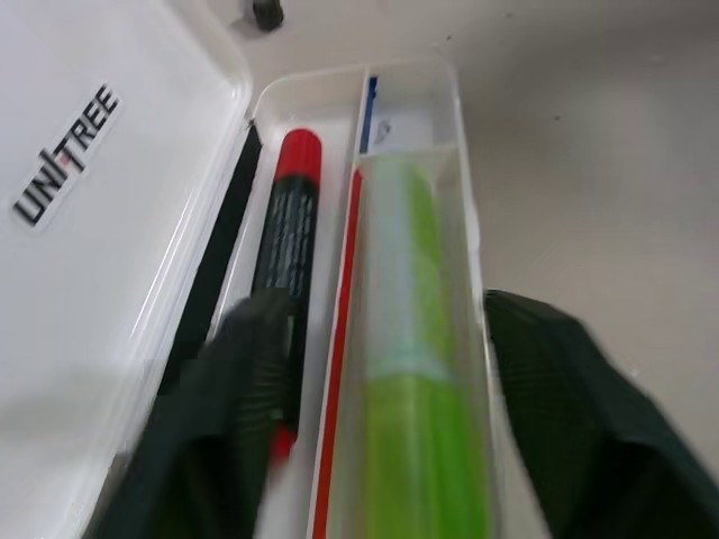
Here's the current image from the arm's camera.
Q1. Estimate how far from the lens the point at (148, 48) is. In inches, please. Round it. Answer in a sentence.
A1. Along the camera's viewing axis, the point at (148, 48) is 6in out.

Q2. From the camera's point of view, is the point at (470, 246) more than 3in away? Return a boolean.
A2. True

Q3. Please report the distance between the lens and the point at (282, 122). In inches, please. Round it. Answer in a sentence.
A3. Along the camera's viewing axis, the point at (282, 122) is 8in out.

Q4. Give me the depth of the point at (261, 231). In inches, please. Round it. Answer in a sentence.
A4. Measured from the camera, the point at (261, 231) is 6in away.

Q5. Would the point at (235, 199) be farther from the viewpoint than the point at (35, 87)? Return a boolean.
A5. True

